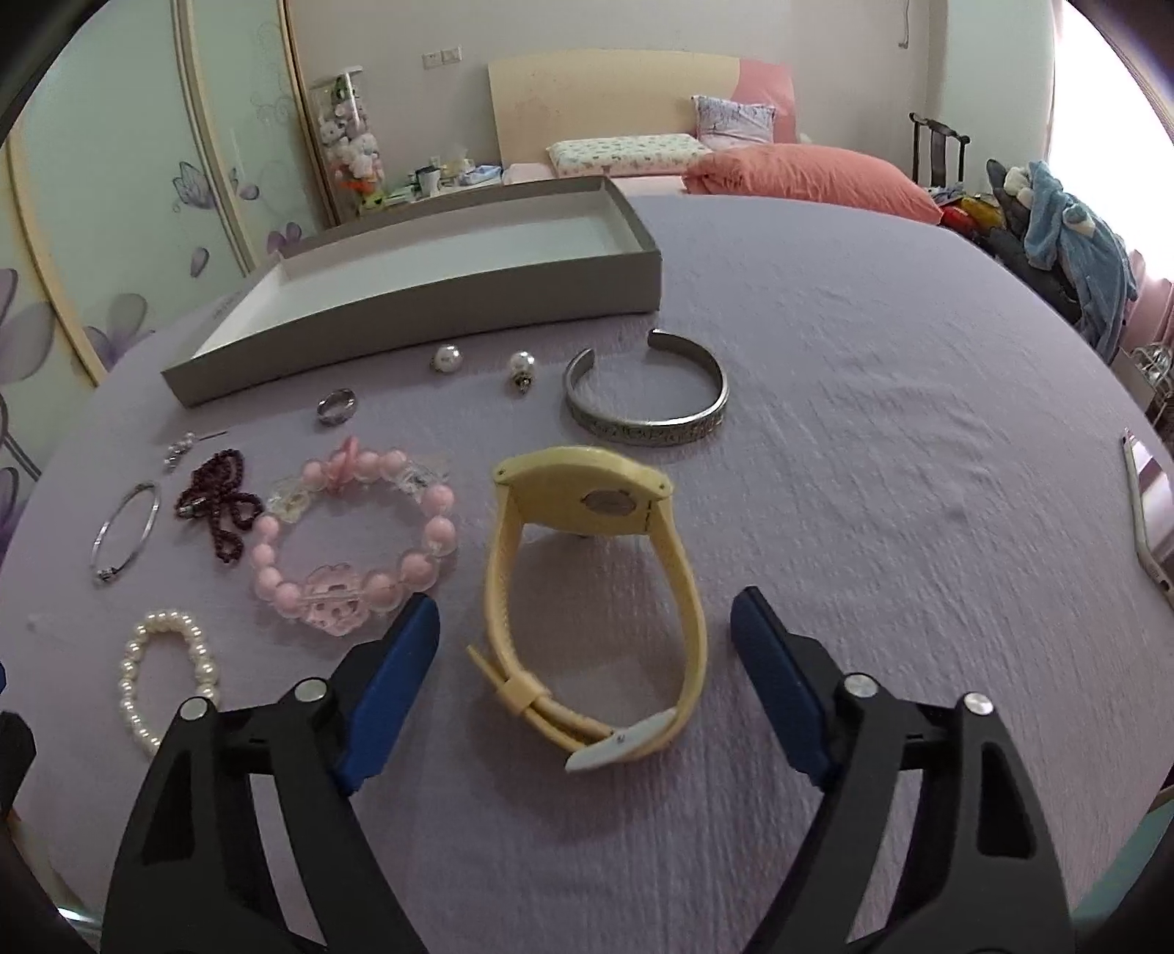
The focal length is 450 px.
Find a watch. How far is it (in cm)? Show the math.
Location: (588, 492)
Edges: (486, 629), (692, 579)
Span in pixels = √((692 − 486)² + (629 − 579)²) = 212 px
Physical span ≈ 5.3 cm
Depth = focal length × physical span / span in pixels = 450 × 5.3 / 212 = 11.2 cm
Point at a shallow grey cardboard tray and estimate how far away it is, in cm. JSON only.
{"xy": [621, 282], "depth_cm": 20.9}
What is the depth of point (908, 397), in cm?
17.8
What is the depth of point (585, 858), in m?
0.082
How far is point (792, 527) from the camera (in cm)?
14.0
